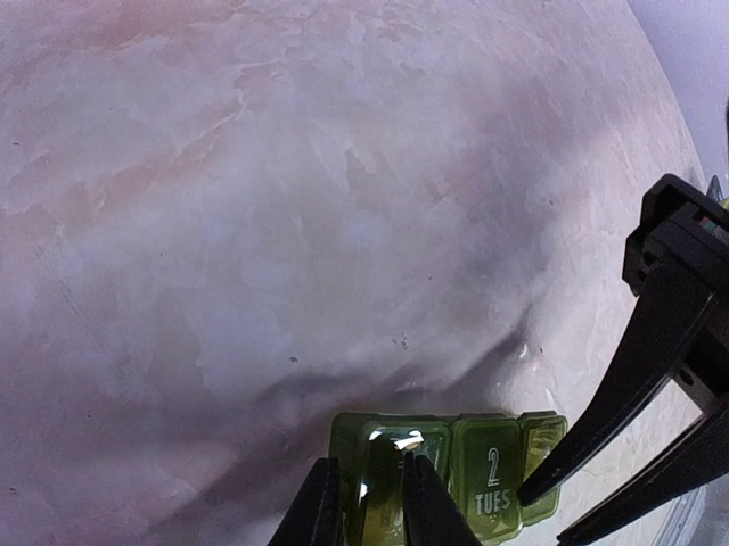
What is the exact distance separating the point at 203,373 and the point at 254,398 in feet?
0.051

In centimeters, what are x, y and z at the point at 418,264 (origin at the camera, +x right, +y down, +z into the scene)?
(1.8, -0.3, 13.5)

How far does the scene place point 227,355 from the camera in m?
0.101

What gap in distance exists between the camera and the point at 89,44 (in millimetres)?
88

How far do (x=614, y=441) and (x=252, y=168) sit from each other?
0.235 m

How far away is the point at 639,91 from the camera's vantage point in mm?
297

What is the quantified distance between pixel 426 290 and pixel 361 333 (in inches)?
1.13

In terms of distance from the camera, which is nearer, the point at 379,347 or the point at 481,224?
the point at 379,347

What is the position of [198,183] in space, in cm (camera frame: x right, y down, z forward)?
(-4.6, -2.5, 10.2)

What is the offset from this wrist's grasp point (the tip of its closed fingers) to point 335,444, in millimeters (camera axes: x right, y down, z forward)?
(-10, -4, 9)

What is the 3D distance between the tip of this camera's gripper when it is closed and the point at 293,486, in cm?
2.6

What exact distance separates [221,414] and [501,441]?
8.1 cm

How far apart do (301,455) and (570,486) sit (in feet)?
0.482

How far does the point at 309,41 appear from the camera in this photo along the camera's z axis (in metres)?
0.125

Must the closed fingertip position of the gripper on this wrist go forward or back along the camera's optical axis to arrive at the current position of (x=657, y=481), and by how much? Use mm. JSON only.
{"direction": "back", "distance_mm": 18}

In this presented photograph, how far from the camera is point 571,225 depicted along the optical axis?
187mm

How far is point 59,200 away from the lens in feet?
0.272

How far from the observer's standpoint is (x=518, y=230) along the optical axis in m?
0.164

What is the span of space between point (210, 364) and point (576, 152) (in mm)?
213

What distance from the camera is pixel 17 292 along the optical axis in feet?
0.246

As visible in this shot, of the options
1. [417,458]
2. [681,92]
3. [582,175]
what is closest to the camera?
[417,458]

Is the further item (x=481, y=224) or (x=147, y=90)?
(x=481, y=224)

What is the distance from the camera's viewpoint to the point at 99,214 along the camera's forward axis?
0.088 meters

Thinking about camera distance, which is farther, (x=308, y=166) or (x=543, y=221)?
(x=543, y=221)

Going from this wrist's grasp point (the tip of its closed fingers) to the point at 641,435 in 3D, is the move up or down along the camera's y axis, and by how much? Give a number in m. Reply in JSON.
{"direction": "down", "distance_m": 0.058}

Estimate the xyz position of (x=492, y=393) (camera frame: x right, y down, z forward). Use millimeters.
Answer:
(49, 46, 145)

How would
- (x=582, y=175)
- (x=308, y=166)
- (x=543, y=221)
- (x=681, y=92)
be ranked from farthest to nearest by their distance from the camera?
1. (x=681, y=92)
2. (x=582, y=175)
3. (x=543, y=221)
4. (x=308, y=166)
